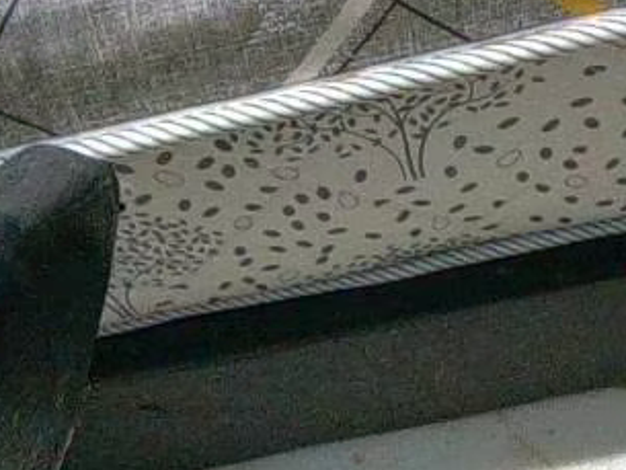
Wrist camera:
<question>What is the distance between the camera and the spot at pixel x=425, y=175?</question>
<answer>Approx. 12.5 in</answer>
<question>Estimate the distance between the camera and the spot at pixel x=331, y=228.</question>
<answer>Approx. 13.6 in</answer>
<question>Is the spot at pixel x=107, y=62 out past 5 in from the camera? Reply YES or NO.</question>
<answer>YES</answer>
